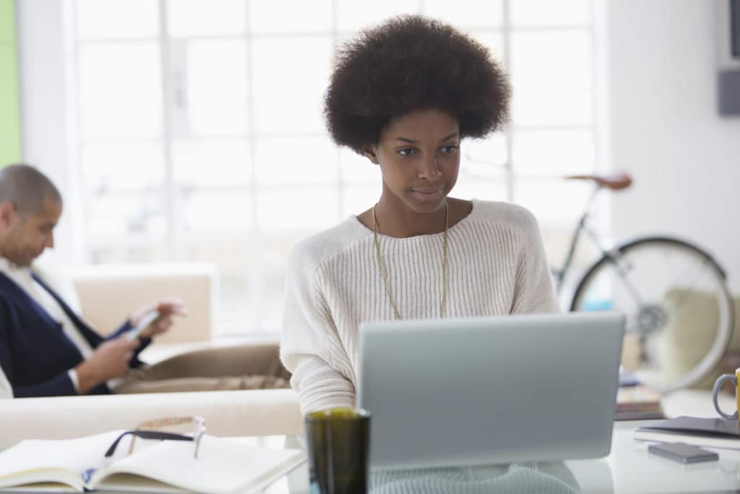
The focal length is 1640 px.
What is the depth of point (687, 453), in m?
2.754
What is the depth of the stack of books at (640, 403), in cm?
439.6
